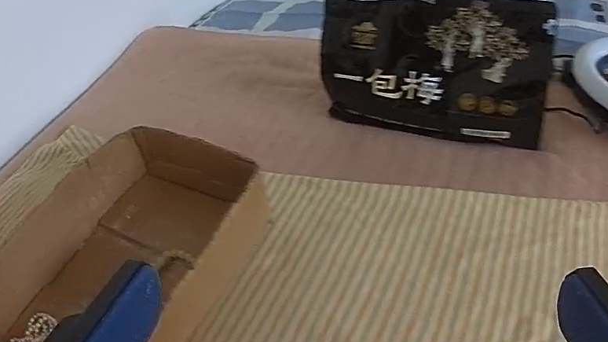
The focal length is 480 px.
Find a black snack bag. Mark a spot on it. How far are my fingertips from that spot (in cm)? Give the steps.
Where the fingertips would meet: at (358, 257), depth ≈ 12.9 cm
Black snack bag: at (410, 58), depth ≈ 47.2 cm
Forward = object depth - fingertip depth = 47.2 - 12.9 = 34.3 cm
Right of the fingertips ≈ 5.4 cm
Down from the fingertips ≈ -10.1 cm
Distance = √(forward² + right² + down²) = √(34.3² + 5.4² + (-10.1)²) = 36.2 cm
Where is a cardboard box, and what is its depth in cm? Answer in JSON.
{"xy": [152, 193], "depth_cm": 44.2}
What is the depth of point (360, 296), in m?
0.35
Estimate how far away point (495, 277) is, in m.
0.34
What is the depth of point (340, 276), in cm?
36.3
